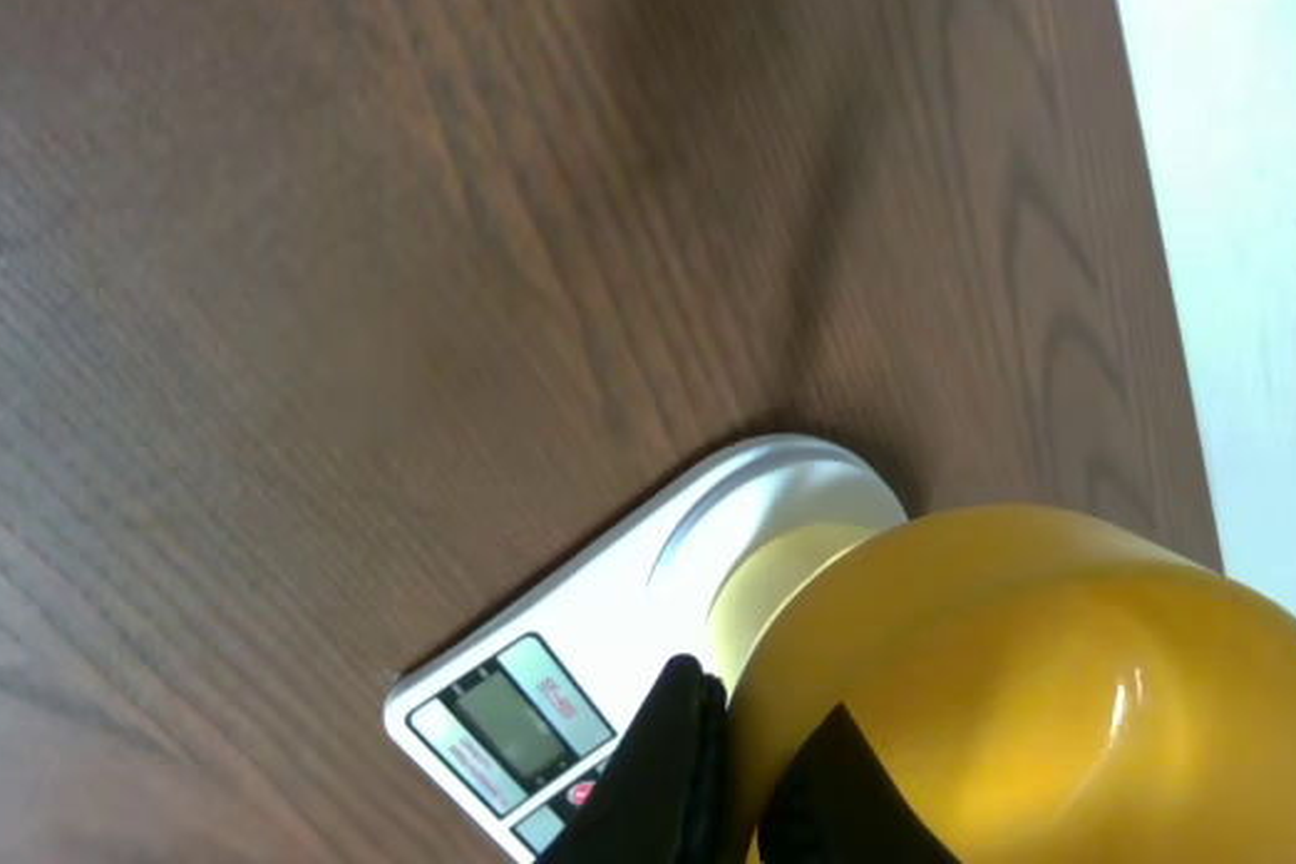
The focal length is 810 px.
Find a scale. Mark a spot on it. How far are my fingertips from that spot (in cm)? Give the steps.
Where the fingertips would meet: at (735, 703), depth ~ 9.5 cm
Scale: at (512, 713), depth ~ 30.6 cm
Ahead = object depth - fingertip depth = 30.6 - 9.5 = 21.1 cm
Right of the fingertips ~ -8.7 cm
Down from the fingertips ~ 7.9 cm
Distance = sqrt(ahead**2 + right**2 + down**2) = sqrt(21.1**2 + (-8.7)**2 + 7.9**2) = 24.2 cm
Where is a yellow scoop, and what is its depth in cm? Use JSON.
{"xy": [1101, 706], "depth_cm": 10.6}
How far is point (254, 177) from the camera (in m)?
0.236
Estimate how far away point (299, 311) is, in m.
0.251
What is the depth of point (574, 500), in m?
0.318
